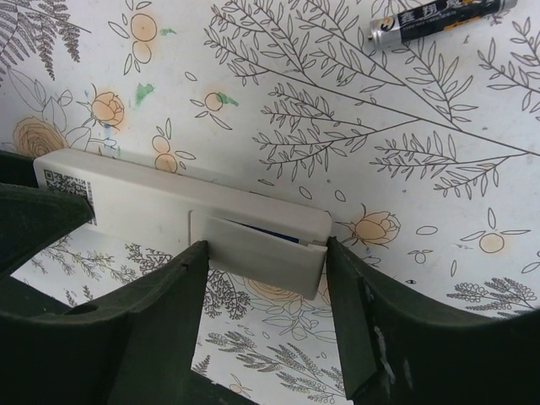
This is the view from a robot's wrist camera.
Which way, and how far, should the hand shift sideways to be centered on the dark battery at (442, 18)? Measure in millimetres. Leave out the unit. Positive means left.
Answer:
-56
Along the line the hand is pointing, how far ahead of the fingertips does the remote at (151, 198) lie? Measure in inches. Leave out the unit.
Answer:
0.7
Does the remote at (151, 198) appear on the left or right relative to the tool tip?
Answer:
left
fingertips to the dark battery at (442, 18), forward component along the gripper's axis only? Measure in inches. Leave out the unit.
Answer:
1.2
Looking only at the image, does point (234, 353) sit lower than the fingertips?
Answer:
yes
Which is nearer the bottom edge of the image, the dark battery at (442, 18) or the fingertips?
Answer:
the fingertips
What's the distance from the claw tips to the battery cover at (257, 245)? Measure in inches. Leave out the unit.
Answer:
0.3
